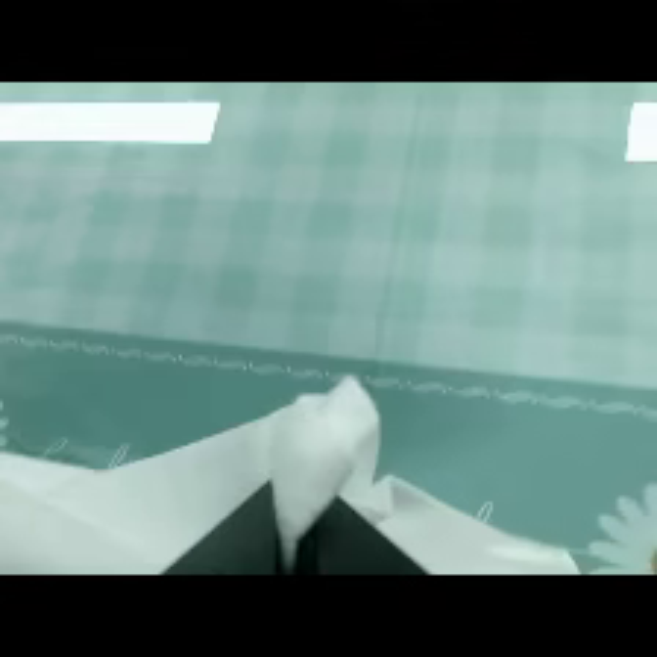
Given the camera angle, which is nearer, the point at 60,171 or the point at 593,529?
the point at 593,529

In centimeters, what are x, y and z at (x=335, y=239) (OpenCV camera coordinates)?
(4.9, -12.1, 64.5)

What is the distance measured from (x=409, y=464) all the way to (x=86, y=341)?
0.343m

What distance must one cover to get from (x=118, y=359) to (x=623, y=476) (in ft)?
1.496

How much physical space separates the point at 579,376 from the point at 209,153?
0.429m

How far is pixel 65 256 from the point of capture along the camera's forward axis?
717mm

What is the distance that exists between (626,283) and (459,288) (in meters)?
0.135

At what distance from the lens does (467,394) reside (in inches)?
22.30

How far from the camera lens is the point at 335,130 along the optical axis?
0.681m

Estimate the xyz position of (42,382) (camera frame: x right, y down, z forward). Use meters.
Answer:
(-0.243, 0.018, 0.674)

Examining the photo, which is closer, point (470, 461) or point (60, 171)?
point (470, 461)

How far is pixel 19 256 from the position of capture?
732 millimetres

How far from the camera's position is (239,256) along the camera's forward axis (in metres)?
0.667

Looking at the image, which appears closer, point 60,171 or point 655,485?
point 655,485

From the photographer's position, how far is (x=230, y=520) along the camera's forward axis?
152 millimetres

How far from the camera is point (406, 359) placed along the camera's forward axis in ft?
1.938

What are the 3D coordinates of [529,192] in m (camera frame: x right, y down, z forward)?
(0.221, -0.156, 0.609)

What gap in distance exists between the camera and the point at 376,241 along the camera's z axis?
63.3 cm

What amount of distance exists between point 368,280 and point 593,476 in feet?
0.831

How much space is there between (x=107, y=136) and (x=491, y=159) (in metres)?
0.417

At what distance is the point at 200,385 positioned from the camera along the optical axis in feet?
2.070
